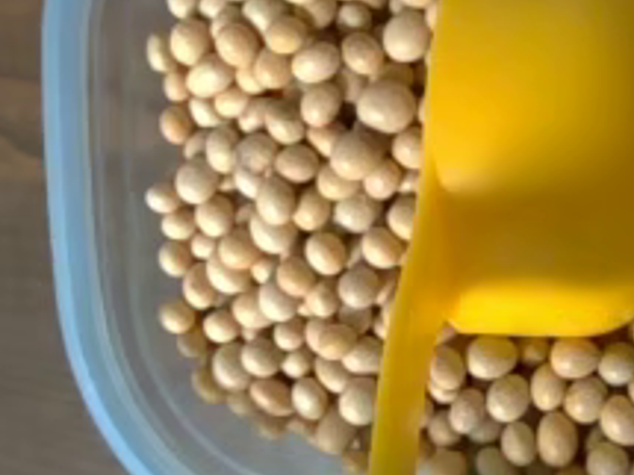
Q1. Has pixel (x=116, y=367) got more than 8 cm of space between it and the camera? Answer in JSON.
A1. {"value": true}

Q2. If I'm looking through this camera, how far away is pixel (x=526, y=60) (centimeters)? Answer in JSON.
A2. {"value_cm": 12.1}

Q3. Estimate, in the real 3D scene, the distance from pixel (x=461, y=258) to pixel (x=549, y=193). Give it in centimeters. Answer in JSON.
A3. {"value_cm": 1.4}

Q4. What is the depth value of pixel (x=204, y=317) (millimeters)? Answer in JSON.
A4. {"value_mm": 166}

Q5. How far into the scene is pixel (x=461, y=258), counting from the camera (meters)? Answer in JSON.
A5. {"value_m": 0.123}

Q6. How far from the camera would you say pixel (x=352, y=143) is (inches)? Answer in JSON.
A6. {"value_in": 5.8}

